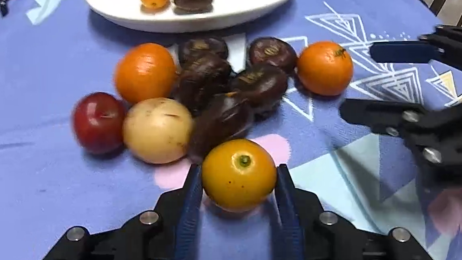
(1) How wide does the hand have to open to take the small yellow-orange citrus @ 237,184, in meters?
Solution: Something like 0.033 m.
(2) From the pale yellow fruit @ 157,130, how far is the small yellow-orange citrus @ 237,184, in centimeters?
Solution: Somewhere around 5.6 cm.
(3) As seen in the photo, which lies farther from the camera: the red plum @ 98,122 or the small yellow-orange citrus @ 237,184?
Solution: The red plum is further away.
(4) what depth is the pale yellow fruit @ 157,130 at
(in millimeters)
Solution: Around 129 mm.
